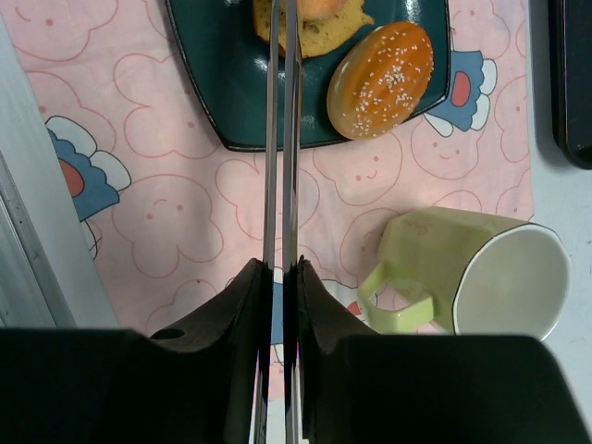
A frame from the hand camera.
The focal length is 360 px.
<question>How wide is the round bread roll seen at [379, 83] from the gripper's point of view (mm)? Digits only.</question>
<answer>53</answer>
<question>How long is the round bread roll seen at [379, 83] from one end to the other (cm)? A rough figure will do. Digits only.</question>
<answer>8</answer>
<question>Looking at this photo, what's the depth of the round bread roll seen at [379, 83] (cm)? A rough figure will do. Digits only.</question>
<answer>21</answer>
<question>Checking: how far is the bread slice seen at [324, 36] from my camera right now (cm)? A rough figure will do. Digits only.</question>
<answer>22</answer>
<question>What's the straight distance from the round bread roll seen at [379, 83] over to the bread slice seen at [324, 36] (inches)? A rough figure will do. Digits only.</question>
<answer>2</answer>
